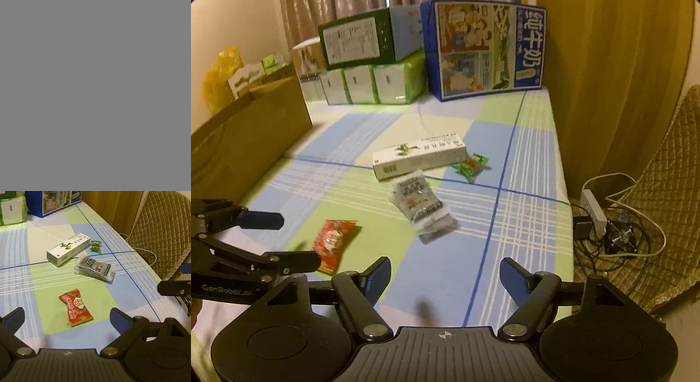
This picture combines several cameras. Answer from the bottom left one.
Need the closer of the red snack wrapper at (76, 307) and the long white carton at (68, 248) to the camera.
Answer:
the red snack wrapper
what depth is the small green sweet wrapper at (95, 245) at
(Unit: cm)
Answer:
~38.8 cm
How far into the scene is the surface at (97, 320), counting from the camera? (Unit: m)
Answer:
~0.260 m
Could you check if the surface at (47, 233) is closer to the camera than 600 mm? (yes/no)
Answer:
yes
